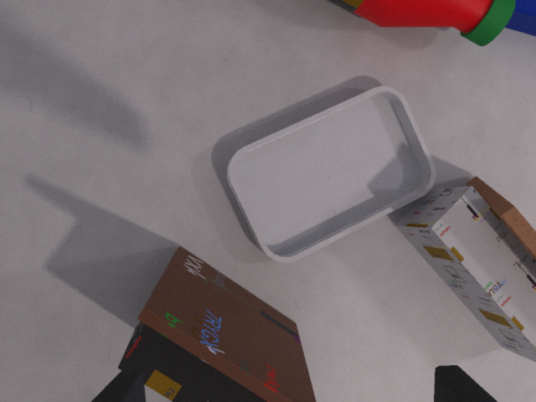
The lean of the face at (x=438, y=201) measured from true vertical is 0 degrees.
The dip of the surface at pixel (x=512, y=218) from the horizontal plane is 26 degrees.
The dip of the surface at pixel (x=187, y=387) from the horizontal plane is 0 degrees.
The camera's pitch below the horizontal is 80 degrees.
